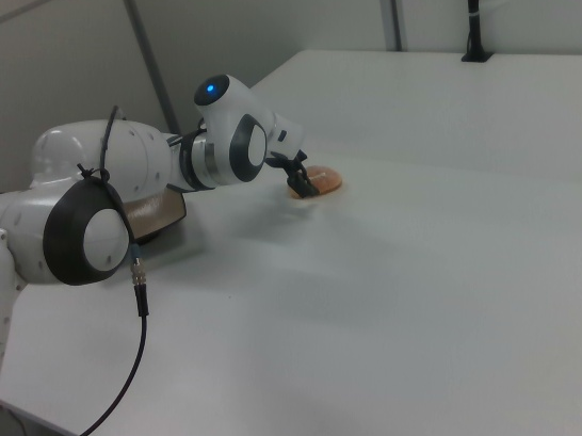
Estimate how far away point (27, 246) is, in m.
0.684
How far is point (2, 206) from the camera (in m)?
0.717
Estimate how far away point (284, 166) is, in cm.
123.3
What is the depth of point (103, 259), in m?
0.697
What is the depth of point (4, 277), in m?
0.654
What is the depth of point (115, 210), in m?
0.721
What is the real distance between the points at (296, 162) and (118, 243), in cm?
58.2
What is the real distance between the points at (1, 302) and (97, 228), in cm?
11.5
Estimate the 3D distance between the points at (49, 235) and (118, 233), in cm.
7.0
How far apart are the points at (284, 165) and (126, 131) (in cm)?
43.8
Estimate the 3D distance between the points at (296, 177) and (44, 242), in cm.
60.1
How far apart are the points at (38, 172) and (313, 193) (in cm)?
61.9
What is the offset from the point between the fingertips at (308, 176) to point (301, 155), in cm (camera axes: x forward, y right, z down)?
0.8, -1.6, -4.5
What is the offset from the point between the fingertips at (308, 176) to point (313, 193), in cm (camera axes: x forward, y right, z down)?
-4.5, 1.3, 3.5
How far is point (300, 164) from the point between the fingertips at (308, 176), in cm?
8.7
